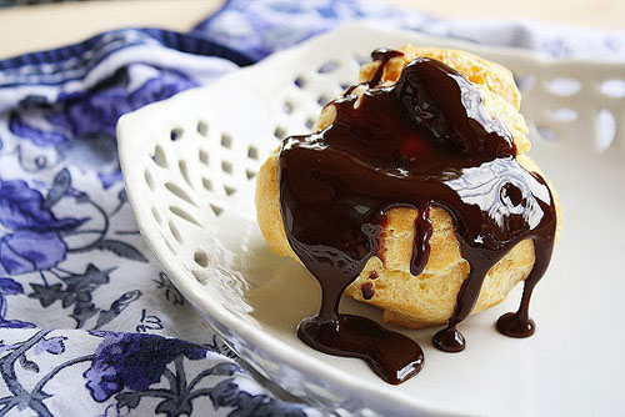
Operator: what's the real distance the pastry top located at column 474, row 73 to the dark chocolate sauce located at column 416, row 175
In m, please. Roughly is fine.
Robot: 0.05 meters
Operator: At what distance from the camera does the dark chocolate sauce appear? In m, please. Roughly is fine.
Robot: 0.27 meters
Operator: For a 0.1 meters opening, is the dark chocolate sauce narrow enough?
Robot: yes
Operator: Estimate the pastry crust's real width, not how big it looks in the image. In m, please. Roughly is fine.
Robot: 0.06 meters
